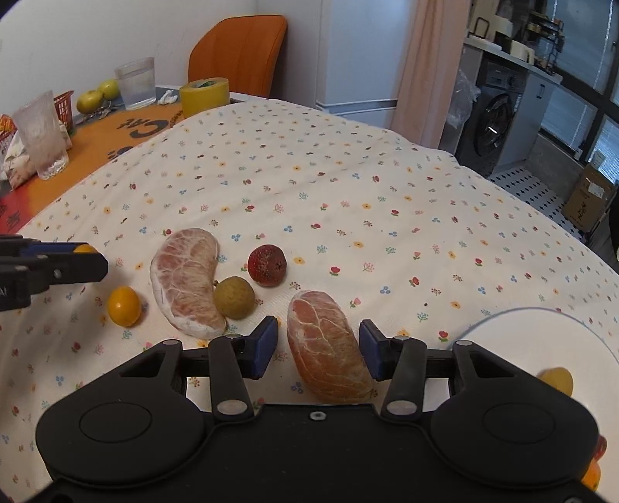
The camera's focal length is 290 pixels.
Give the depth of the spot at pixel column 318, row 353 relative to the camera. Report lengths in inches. 5.4 in
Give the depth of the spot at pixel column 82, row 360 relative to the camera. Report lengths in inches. 5.3 in
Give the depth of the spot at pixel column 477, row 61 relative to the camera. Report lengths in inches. 38.1 in
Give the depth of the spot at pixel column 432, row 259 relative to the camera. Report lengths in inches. 8.4 in
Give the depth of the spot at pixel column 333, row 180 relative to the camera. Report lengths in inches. 10.3 in
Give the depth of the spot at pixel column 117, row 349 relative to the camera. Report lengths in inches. 5.7 in
